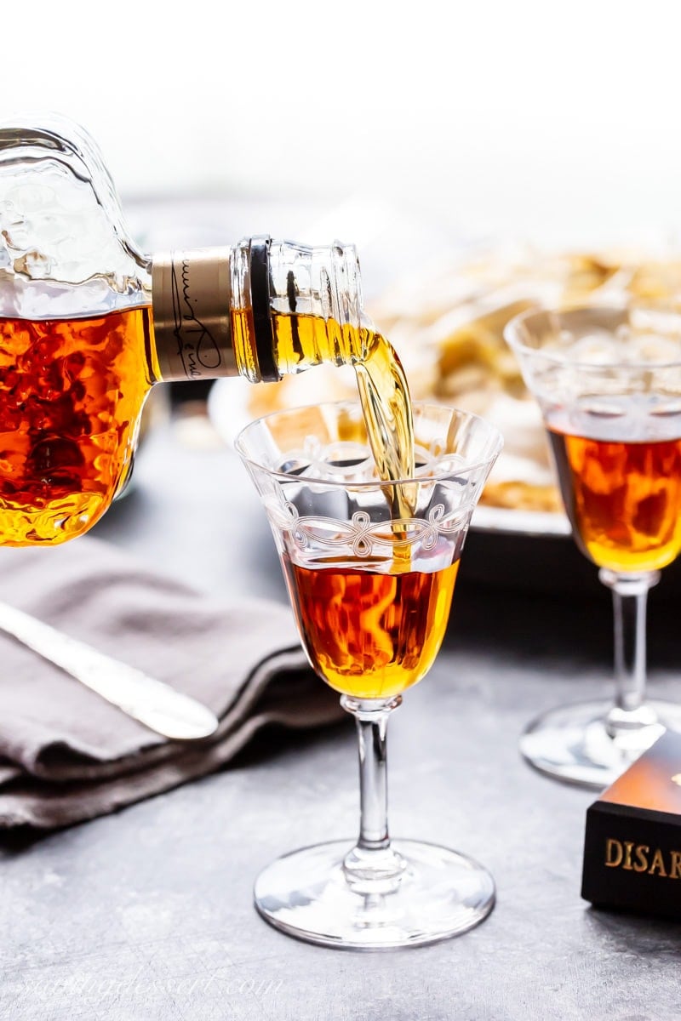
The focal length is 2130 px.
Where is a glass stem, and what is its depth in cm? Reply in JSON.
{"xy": [372, 801], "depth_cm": 56.0}
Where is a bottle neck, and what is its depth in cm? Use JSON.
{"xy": [255, 310], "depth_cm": 50.4}
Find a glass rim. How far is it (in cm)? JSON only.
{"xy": [373, 481], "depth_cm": 54.4}
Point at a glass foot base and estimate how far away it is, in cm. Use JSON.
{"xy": [374, 915], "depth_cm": 55.2}
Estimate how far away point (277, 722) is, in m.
0.633
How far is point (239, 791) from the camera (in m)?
0.614
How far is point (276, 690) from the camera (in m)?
0.644
